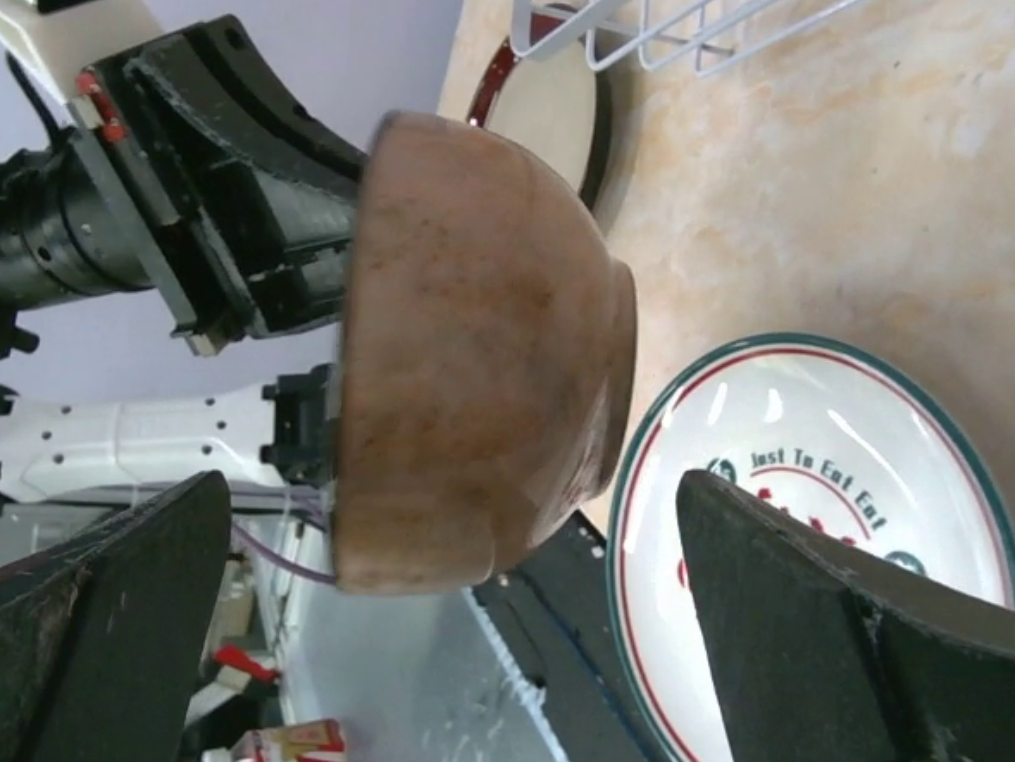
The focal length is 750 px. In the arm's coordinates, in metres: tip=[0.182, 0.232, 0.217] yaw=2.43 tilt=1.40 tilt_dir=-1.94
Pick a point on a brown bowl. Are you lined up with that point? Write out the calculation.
Brown bowl: pixel (491, 292)
Where the gripper would land if it went straight down: (978, 533)
Error right in the picture ≈ 0.015 m, ignoring height (the point only appears left of the landing spot because of the viewpoint)
Error up in the picture ≈ 0.036 m
Picture right, in the arm's axes = (cos(yaw), sin(yaw)) = (cos(2.43), sin(2.43)) = (-0.757, 0.653)
Picture up, in the arm's axes = (-sin(yaw), cos(yaw)) = (-0.653, -0.757)
Move = error right * picture right + error up * picture up = 0.015 * (-0.757, 0.653) + 0.036 * (-0.653, -0.757) = (-0.035, -0.017) m
Target = tip + move = (0.182, 0.232) + (-0.035, -0.017) = (0.147, 0.215) m
Distance to move = sqrt((-0.035)^2 + (-0.017)^2) = 0.039 m
Lined up (within 0.02 m)? 0.039 >= 0.02, so no
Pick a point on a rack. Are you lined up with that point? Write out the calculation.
Rack: pixel (765, 11)
Where the gripper would land if it went straight down: (978, 533)
Error right in the picture ≈ -0.053 m
Error up in the picture ≈ 0.257 m
Picture right, in the arm's axes = (cos(yaw), sin(yaw)) = (cos(2.43), sin(2.43)) = (-0.757, 0.653)
Picture up, in the arm's axes = (-sin(yaw), cos(yaw)) = (-0.653, -0.757)
Move = error right * picture right + error up * picture up = -0.053 * (-0.757, 0.653) + 0.257 * (-0.653, -0.757) = (-0.128, -0.229) m
Target = tip + move = (0.182, 0.232) + (-0.128, -0.229) = (0.054, 0.003) m
Distance to move = sqrt((-0.128)^2 + (-0.229)^2) = 0.262 m
Lined up (within 0.02 m)? 0.262 >= 0.02, so no
